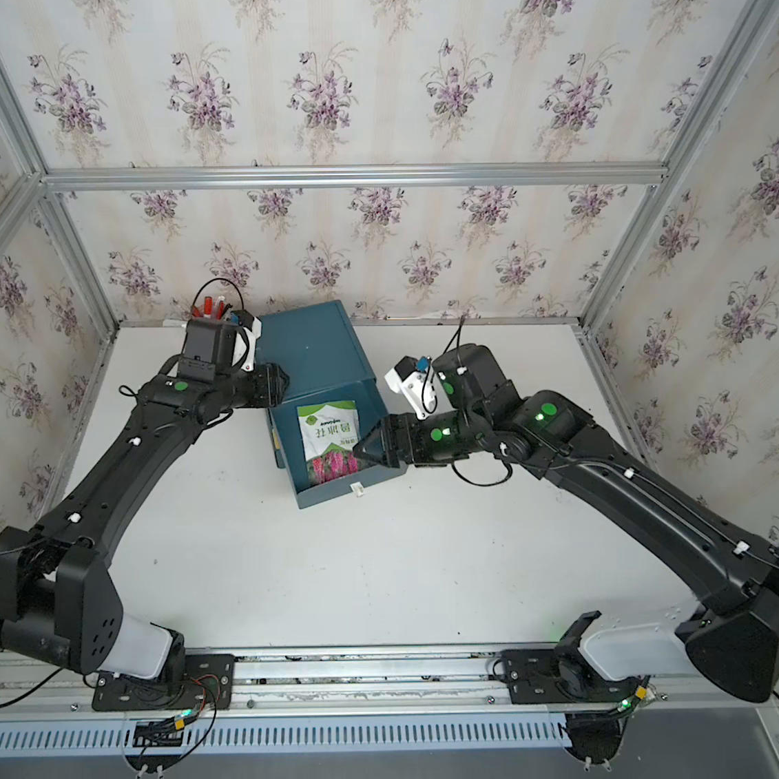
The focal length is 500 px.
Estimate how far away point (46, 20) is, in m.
0.78
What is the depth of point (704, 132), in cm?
88.7
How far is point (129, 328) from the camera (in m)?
1.24
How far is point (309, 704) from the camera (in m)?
0.73
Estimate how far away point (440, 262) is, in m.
1.15
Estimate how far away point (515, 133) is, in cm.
93.5
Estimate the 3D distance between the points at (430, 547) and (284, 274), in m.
0.67
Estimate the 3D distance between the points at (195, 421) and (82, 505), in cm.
15.5
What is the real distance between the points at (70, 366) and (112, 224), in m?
0.32
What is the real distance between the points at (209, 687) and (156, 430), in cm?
44.6
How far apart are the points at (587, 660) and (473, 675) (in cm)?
19.3
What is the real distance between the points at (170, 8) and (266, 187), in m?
0.33
